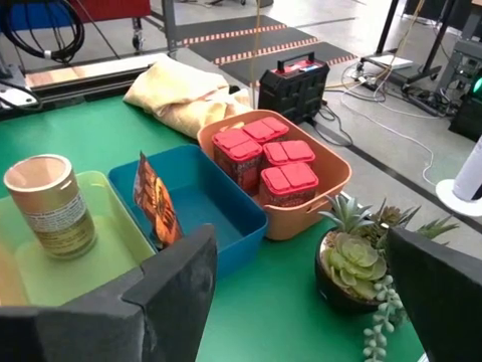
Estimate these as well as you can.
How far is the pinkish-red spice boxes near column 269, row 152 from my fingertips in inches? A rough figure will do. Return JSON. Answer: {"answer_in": 13}
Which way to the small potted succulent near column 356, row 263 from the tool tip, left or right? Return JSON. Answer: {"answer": "right"}
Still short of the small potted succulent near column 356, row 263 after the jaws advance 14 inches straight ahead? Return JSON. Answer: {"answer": false}
